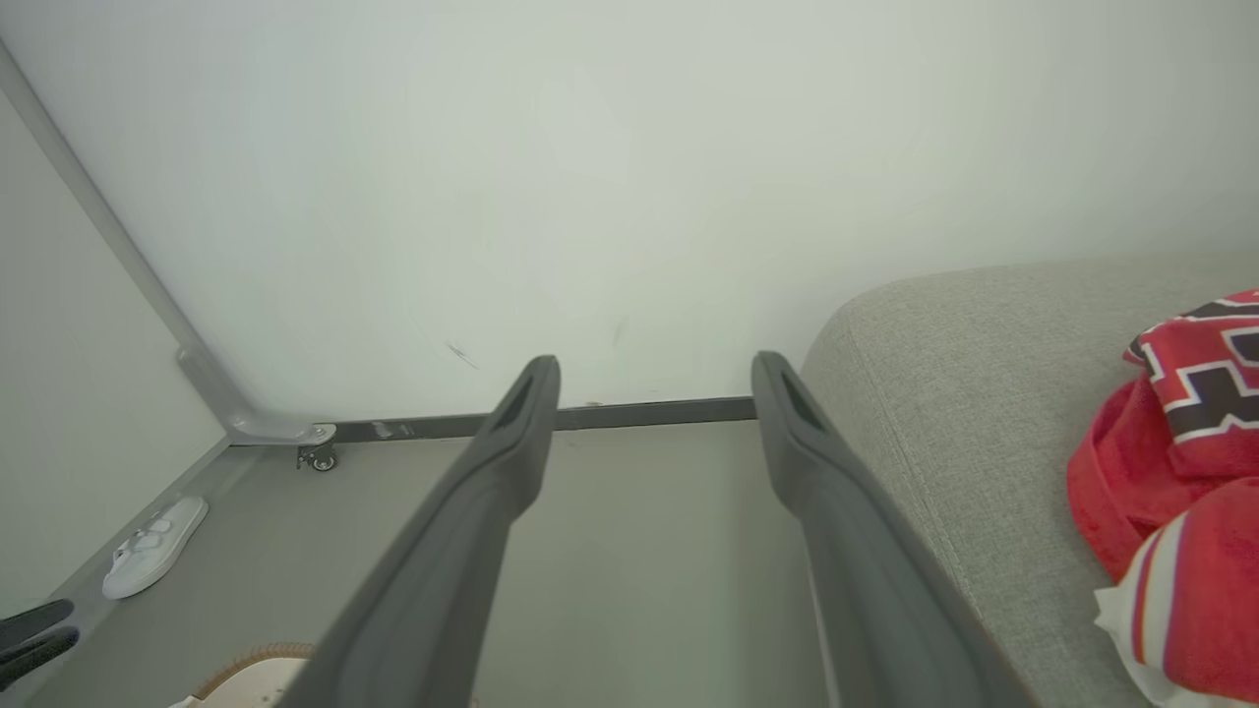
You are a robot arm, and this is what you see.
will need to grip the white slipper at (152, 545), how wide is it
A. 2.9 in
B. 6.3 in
A. 2.9 in
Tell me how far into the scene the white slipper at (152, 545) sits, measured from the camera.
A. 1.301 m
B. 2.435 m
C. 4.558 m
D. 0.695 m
D. 0.695 m
